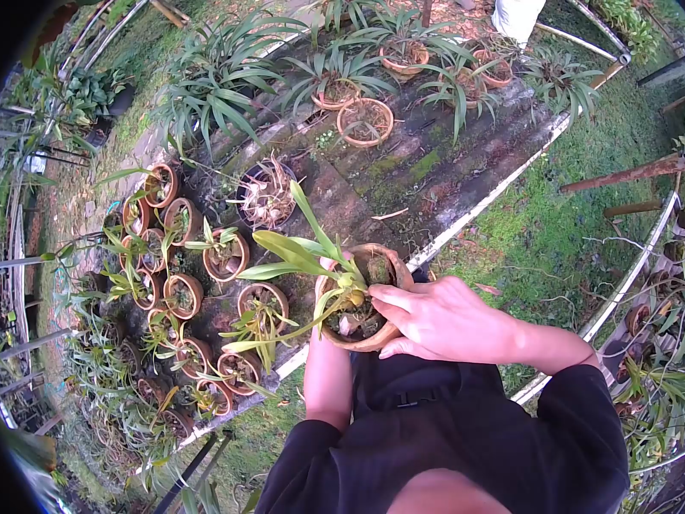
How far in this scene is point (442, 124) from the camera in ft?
2.263

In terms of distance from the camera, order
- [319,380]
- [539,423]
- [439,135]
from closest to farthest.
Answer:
[539,423] → [319,380] → [439,135]

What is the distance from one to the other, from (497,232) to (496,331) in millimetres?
1266

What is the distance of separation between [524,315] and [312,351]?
141.1 centimetres

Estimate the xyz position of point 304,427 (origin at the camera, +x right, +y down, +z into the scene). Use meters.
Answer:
(-0.062, 0.249, 0.328)

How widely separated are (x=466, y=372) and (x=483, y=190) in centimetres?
56.2

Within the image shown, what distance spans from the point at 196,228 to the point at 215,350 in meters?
0.431

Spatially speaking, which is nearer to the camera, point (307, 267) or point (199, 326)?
point (307, 267)

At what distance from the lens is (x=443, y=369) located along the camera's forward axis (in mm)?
342

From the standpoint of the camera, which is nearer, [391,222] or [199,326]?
[391,222]

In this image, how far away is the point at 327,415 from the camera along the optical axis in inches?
15.10

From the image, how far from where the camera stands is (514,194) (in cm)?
122.4

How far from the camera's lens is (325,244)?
31.8cm

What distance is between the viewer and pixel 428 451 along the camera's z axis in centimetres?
20.1

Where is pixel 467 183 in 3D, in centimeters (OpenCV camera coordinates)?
(36.4, -22.0, 69.4)

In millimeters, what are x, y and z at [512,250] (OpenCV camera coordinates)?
(947, -39, 1257)

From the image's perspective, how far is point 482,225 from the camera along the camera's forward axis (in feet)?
4.184

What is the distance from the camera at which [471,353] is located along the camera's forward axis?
22.8 centimetres

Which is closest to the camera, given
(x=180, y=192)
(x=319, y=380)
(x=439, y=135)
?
(x=319, y=380)

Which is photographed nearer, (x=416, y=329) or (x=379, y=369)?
(x=416, y=329)

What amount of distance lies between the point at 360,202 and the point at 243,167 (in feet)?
1.284

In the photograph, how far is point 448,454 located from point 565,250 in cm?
164.1

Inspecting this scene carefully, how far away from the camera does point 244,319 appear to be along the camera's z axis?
592 millimetres
